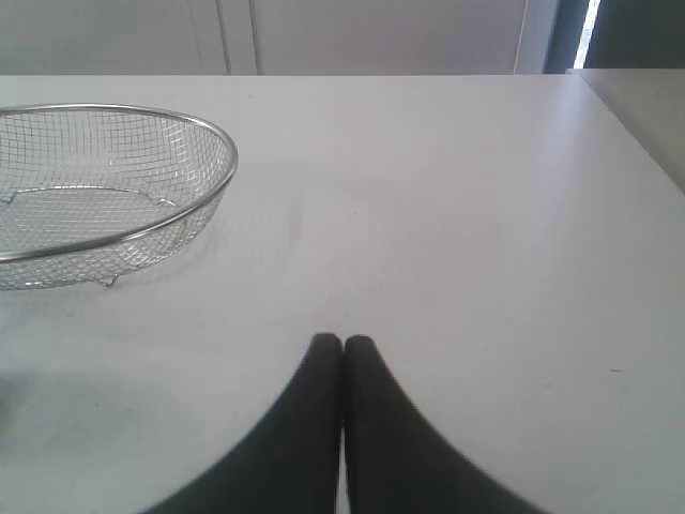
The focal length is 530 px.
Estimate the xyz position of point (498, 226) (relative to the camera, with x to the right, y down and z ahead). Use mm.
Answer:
(120, -7, 405)

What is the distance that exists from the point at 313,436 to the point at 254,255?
0.316 metres

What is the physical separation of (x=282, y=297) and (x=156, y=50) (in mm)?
960

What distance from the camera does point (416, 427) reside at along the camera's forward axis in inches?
3.13

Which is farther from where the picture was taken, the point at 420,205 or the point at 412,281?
the point at 420,205

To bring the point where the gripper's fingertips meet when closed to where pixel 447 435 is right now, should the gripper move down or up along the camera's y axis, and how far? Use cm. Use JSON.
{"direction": "down", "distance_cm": 6.5}

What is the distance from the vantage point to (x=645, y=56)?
0.965 meters

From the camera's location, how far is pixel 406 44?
1.113 m

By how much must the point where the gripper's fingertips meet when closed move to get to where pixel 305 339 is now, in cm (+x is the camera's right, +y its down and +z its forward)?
(-2.3, 2.9, 19.8)

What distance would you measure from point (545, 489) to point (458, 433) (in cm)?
4.4

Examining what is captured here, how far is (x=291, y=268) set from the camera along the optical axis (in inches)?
14.72

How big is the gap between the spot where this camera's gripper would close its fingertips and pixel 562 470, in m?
0.177

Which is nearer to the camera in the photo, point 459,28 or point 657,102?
point 657,102

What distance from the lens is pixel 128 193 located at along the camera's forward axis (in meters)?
0.453

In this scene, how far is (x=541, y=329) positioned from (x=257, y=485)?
0.941 feet

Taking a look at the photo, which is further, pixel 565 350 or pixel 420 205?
pixel 420 205

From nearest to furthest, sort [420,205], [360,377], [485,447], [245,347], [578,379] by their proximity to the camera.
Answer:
[360,377] < [485,447] < [578,379] < [245,347] < [420,205]

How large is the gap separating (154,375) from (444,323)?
17.2 centimetres

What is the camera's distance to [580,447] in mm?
255

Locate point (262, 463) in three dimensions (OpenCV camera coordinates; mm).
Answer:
(-10, 30, 70)

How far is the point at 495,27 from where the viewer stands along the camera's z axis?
1.091 m

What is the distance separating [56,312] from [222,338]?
0.375ft

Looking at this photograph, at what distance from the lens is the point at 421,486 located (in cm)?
6.3

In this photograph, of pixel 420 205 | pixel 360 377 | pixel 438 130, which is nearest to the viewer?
pixel 360 377

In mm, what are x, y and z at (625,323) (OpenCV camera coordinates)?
(171, 53, 320)

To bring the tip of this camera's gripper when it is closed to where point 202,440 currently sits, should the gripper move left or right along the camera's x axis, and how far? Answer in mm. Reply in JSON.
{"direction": "left", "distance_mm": 70}

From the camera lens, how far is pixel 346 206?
0.436 m
